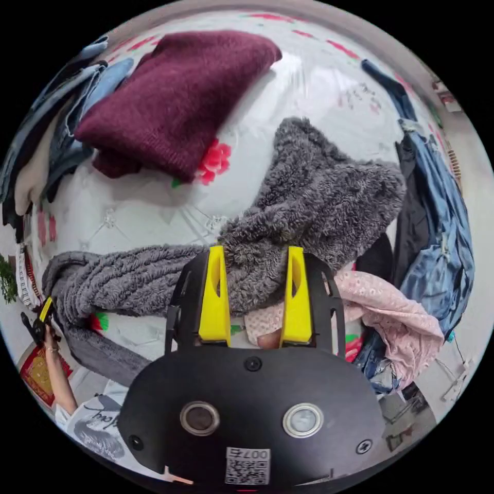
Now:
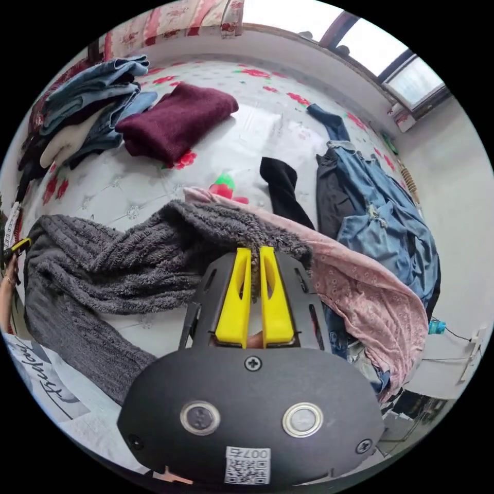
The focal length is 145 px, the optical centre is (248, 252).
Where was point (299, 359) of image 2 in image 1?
on the gripper
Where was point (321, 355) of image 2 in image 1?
on the gripper
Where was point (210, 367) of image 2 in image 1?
on the gripper
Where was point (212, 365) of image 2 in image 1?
on the gripper
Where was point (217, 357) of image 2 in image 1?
on the gripper
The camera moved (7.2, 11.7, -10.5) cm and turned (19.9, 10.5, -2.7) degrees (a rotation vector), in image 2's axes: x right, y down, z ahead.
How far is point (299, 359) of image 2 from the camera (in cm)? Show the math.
Match in image 1: it moves with the camera, so can't triangulate
Depth ≈ 4.4 cm
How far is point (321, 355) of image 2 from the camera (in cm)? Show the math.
Match in image 1: it moves with the camera, so can't triangulate
Depth ≈ 4.4 cm
